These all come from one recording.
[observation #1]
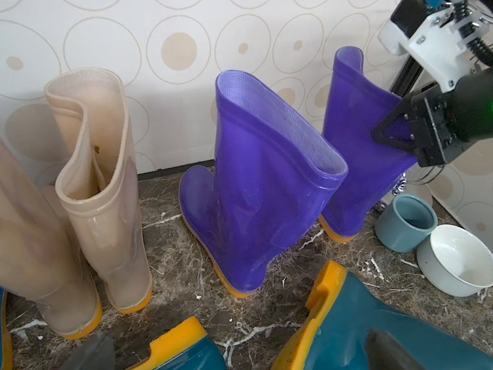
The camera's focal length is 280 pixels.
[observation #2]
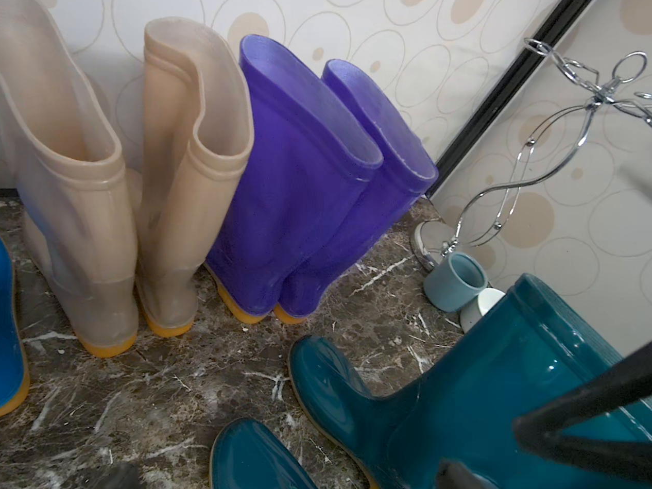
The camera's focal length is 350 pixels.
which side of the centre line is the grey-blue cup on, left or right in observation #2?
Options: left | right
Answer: right
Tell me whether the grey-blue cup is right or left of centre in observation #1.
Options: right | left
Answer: right
